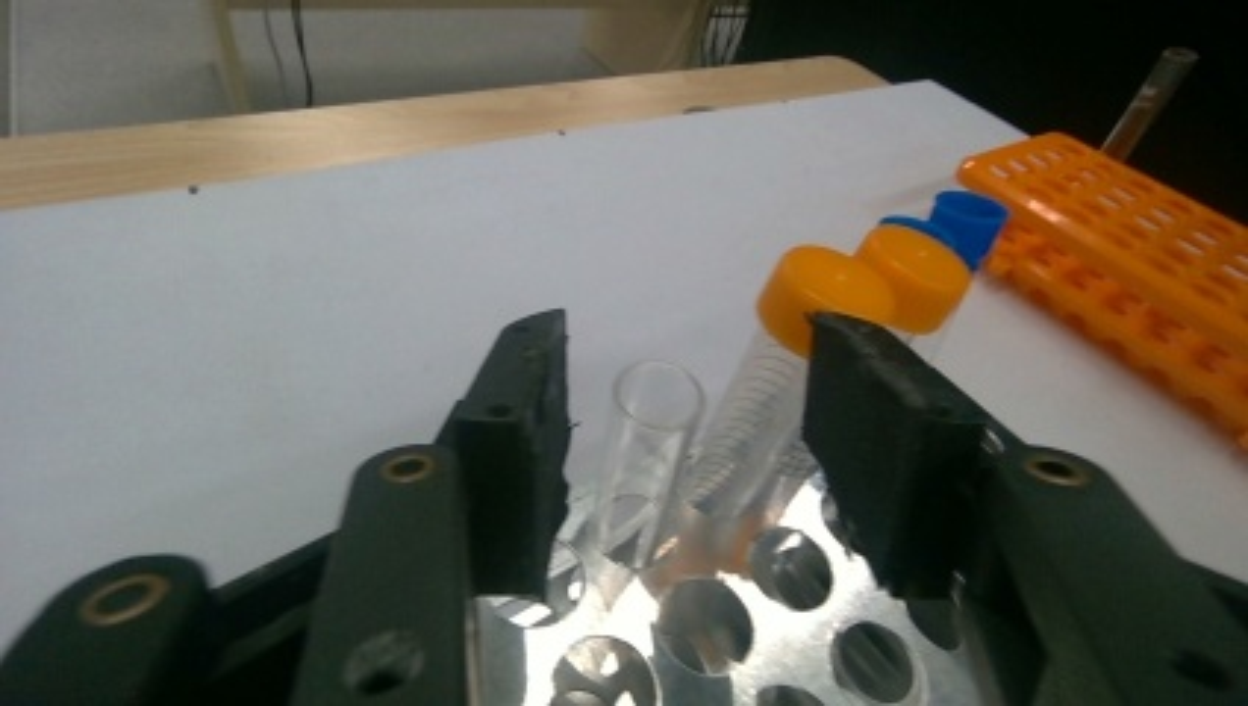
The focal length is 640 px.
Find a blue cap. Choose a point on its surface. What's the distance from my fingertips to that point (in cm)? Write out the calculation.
Where the fingertips would meet: pixel (680, 364), depth ≈ 11.2 cm
Blue cap: pixel (969, 213), depth ≈ 14.7 cm
Ahead = object depth − fingertip depth = 14.7 − 11.2 = 3.5 cm
Right of the fingertips ≈ 7.0 cm
Down from the fingertips ≈ -3.4 cm
Straight-line distance = √(ahead² + right² + down²) = √(3.5² + 7.0² + (-3.4)²) = 8.5 cm
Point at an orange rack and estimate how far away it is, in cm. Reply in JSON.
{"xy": [1117, 251], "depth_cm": 31.7}
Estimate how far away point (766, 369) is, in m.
0.10
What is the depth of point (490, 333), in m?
0.27
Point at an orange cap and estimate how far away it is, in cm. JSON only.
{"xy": [819, 280], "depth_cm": 9.6}
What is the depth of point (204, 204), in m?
0.29
